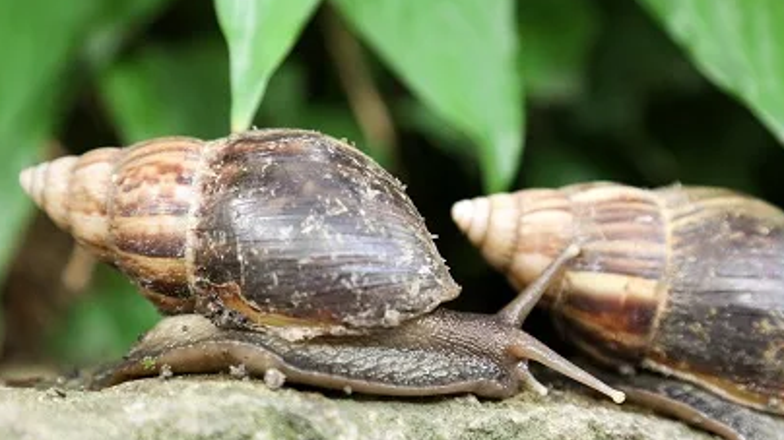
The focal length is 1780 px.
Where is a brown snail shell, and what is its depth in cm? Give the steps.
Pixel: (251, 227)
Endpoints: (22, 185), (449, 274)
Size in pixels = √((449 - 22)² + (274 - 185)²) = 436 px
Physical size ≈ 7.3 cm
Depth = focal length · physical size / size in pixels = 1780 · 7.3 / 436 = 29.8 cm
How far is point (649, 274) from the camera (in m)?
0.315
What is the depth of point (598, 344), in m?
0.321
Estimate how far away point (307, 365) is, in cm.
29.2
